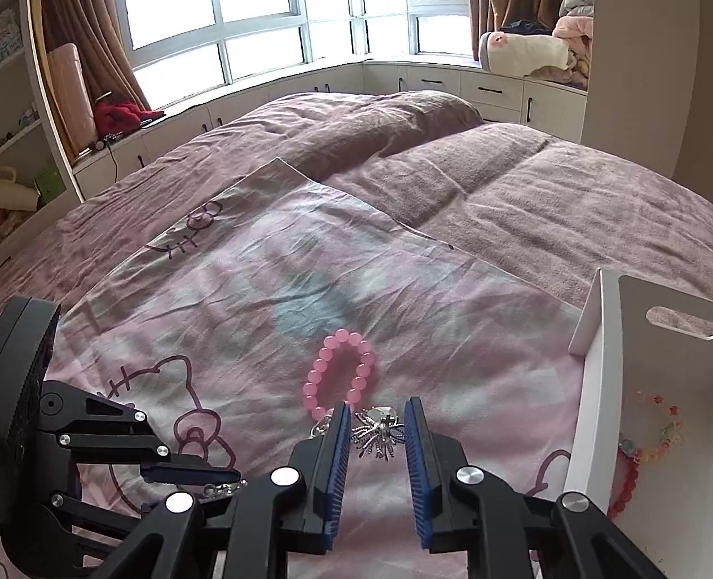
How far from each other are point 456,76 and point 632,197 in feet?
4.808

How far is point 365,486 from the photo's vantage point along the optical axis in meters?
0.223

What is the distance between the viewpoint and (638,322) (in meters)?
0.208

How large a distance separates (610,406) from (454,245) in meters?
0.274

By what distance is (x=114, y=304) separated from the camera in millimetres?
367

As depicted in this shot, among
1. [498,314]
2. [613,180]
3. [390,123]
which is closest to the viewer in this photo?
[498,314]

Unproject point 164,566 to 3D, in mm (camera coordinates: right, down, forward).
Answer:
(-38, 51, 42)

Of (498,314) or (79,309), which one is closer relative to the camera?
(498,314)

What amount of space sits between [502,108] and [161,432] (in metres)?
1.823

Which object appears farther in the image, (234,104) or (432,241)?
(234,104)

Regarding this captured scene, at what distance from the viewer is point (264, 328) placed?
1.074ft

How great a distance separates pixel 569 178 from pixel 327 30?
2.644 meters

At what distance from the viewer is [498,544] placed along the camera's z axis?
0.164ft

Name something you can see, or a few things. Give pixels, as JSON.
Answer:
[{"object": "spiky brooch", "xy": [378, 434]}]

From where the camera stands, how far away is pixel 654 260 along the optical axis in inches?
13.21

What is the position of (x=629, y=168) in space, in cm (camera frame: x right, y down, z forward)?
(56.3, -27.3, 53.0)

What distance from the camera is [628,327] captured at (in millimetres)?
215

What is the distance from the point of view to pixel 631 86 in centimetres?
72.8
